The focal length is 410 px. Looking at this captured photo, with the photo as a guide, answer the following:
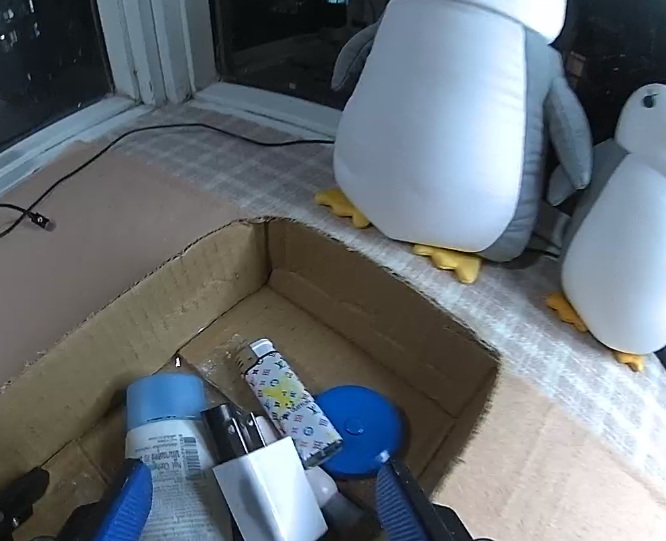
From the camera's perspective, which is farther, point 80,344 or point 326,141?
point 326,141

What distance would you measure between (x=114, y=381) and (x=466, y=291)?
9.92 inches

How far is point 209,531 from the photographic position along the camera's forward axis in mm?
142

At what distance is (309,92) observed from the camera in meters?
0.50

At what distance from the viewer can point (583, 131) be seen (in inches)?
9.70

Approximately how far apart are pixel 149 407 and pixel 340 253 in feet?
0.43

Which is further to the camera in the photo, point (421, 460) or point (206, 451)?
point (421, 460)

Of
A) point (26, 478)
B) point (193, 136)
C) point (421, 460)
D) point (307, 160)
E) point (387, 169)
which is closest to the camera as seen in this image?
point (26, 478)

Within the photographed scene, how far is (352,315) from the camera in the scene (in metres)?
0.25

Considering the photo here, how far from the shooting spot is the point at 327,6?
16.85 inches

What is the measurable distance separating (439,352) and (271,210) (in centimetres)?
20.5

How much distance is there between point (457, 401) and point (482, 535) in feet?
0.25

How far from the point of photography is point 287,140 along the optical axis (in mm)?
463

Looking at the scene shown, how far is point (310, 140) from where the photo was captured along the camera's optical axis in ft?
1.51

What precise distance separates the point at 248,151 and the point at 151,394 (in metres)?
0.32

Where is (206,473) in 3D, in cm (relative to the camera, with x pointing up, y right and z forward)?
(-9.0, -5.5, 16.2)

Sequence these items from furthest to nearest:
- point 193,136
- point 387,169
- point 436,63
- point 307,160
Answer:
point 193,136 > point 307,160 > point 387,169 > point 436,63

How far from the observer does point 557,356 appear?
0.27 m

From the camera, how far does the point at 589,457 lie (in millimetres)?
214

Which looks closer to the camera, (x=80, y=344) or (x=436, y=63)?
(x=80, y=344)

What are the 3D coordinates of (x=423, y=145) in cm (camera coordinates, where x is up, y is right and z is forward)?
(8.7, 6.4, 27.3)

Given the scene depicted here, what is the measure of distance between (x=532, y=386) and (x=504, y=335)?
4.5 centimetres

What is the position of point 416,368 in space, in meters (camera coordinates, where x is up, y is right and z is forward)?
(-0.054, 0.049, 0.230)
